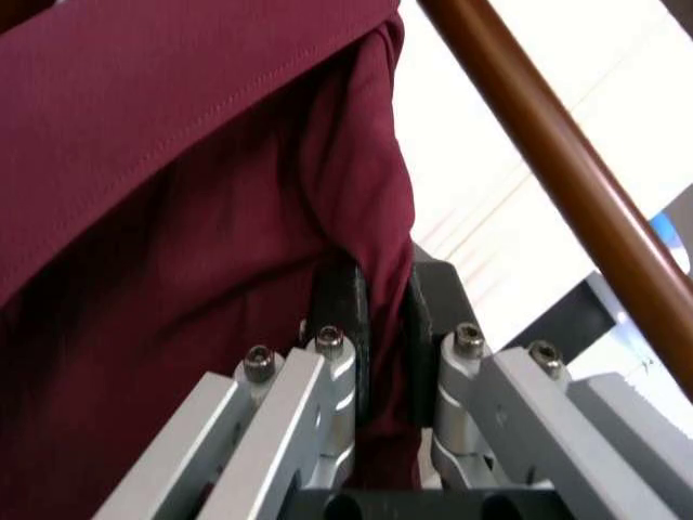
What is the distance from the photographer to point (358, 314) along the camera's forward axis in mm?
101

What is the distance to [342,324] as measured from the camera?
0.10 meters

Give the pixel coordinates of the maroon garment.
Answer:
[195,217]
